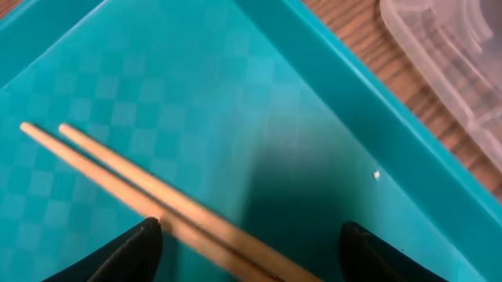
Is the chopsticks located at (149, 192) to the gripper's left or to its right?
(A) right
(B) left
(B) left
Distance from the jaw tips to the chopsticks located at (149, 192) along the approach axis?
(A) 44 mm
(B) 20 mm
(B) 20 mm
